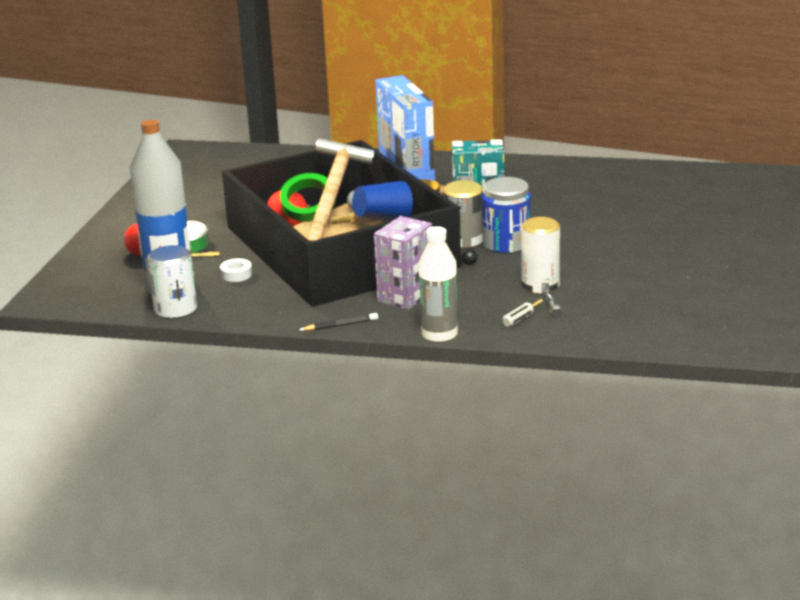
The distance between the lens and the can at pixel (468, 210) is 269 cm.
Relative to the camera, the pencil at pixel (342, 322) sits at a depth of 247 cm.
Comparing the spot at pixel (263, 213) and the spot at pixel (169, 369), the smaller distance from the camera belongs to the spot at pixel (263, 213).
